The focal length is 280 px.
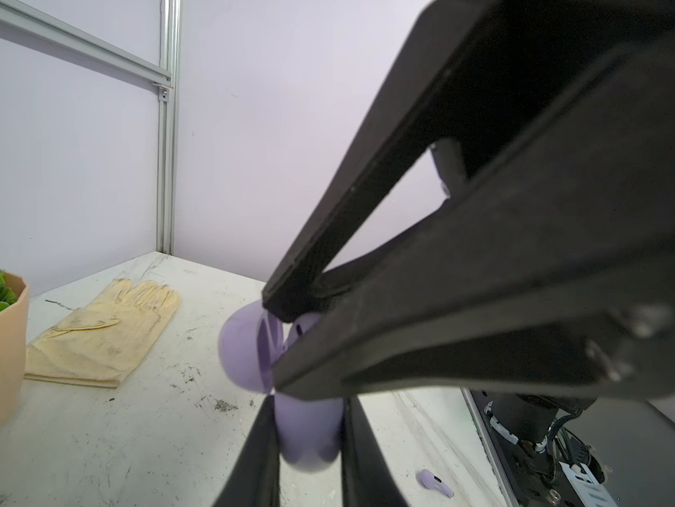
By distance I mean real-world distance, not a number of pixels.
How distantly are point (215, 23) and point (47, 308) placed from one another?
61.7cm

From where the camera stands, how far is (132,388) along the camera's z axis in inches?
12.87

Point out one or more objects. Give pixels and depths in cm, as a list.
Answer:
- table [143,421]: 29.4 cm
- lilac charging case [311,448]: 7.7 cm

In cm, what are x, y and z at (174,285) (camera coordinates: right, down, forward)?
(-33.8, 6.1, 56.2)

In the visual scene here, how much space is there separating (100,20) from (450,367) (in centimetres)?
72.2

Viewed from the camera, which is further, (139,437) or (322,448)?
(139,437)

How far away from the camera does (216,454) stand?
28.5 centimetres

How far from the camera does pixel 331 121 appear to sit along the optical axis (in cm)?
63.0

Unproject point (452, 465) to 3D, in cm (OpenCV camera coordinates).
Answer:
(13.1, 22.9, 34.7)

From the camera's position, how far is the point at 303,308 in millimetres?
87

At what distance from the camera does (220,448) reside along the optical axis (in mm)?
292

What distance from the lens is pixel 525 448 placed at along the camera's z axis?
1.255 feet

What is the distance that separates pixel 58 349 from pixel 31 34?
1.350 ft

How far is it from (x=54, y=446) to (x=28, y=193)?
38.0cm

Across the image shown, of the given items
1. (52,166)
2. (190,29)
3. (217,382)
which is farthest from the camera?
(190,29)

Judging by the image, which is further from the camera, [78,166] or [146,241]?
[146,241]

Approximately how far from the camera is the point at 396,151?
0.196 feet

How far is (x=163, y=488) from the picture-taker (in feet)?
0.805
